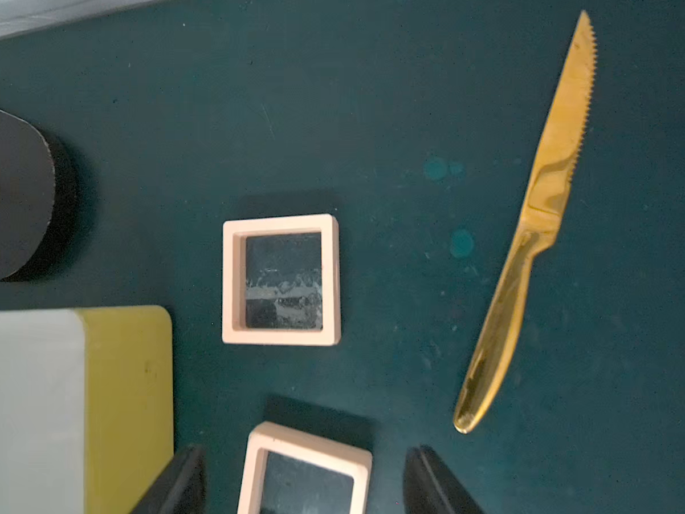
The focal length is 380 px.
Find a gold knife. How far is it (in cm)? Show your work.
Position in the image: (529, 230)
Edges: (472, 429), (595, 39)
Apparent size = sqrt((595 - 472)**2 + (429 - 39)**2) = 409 px
Real size ~ 20.9 cm
Distance = focal length * real size / apparent size = 380 * 20.9 / 409 = 19.4 cm
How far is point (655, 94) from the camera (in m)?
0.199
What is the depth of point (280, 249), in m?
0.247
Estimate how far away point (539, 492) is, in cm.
19.5
